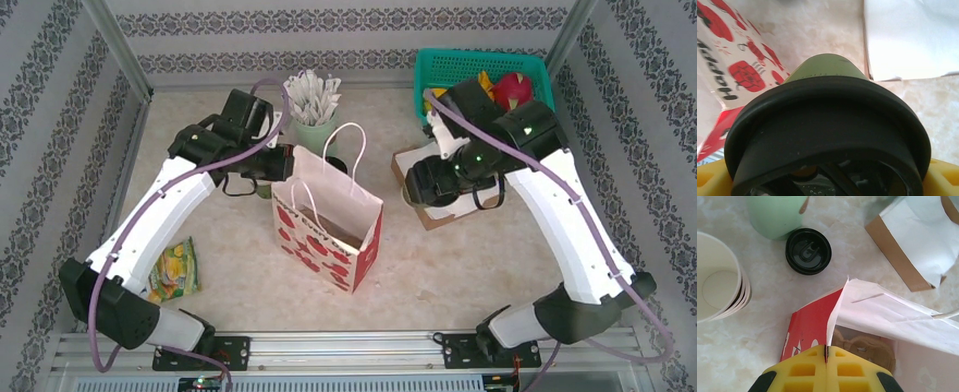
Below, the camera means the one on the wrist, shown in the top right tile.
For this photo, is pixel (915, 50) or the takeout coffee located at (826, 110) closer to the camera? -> The takeout coffee located at (826, 110) is closer to the camera.
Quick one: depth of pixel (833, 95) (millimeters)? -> Somewhere near 58 mm.
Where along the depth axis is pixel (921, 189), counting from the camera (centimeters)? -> Estimated at 6.6 cm.
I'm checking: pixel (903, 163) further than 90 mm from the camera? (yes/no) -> No.
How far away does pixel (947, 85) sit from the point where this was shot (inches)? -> 14.2 in.
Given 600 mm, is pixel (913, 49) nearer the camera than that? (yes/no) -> Yes.
